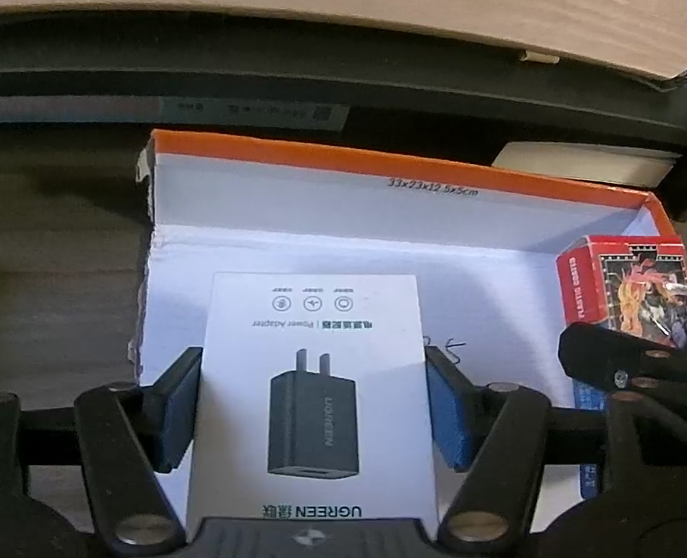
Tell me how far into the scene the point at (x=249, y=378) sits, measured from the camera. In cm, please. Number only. 13.4
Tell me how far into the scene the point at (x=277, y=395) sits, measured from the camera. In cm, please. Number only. 13.1
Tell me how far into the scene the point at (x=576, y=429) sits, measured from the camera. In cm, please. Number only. 9.4
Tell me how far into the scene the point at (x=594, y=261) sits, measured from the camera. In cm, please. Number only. 17.3
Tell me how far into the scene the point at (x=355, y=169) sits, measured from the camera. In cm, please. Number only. 20.9
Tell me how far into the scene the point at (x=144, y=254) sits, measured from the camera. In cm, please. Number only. 21.4
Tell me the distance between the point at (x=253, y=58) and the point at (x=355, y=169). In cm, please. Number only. 5.7
